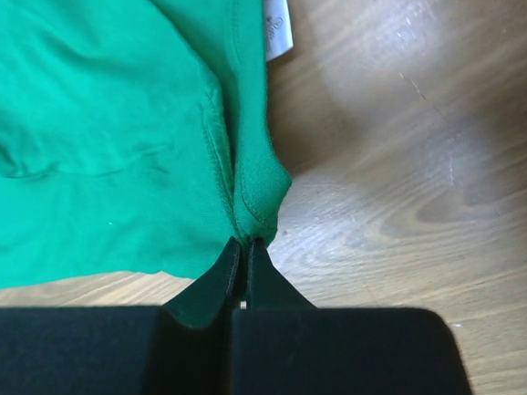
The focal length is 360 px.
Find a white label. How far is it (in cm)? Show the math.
Position in the image: (278, 23)
Opposite edges: (264, 25), (290, 24)
Size in pixels = √((290 − 264)² + (25 − 24)²) = 26 px
Physical size ≈ 1.3 cm
Depth = focal length × physical size / size in pixels = 360 × 1.3 / 26 = 18.0 cm
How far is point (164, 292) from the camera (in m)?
0.267
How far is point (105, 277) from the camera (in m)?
0.285
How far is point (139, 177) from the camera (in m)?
0.241
